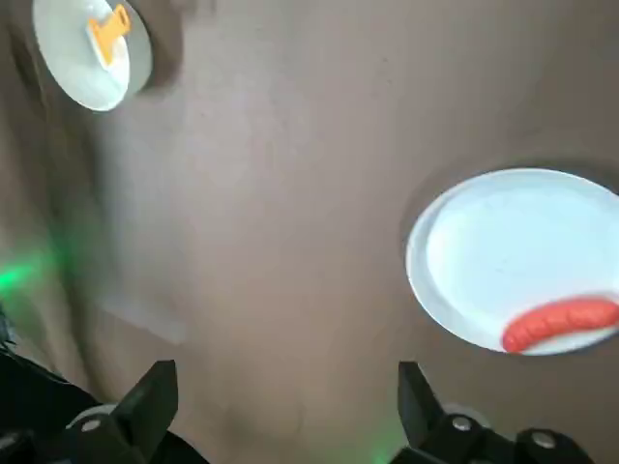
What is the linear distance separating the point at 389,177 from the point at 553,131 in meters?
0.131

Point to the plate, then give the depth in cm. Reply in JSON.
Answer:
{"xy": [513, 252], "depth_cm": 32.6}

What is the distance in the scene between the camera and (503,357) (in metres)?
0.382

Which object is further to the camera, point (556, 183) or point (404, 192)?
point (404, 192)

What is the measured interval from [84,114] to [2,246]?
41.1cm

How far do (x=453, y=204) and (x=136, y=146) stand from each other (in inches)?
14.42

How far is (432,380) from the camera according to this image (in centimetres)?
43.3

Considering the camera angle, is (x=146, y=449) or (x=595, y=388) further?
(x=595, y=388)

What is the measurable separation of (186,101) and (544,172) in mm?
342

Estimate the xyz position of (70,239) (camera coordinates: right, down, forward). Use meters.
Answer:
(-0.386, 0.009, 0.597)

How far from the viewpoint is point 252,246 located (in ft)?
1.473

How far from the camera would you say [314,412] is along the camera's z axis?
546mm

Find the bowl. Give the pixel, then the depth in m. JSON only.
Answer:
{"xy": [92, 58], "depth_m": 0.407}

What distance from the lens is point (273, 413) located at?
0.589m

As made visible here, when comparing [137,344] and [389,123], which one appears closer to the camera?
[389,123]

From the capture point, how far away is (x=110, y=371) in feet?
2.450

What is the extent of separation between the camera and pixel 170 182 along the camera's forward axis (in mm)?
455

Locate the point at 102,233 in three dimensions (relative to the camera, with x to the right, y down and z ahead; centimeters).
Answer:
(-31.2, 0.0, 55.6)

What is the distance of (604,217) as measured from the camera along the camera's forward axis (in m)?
0.282
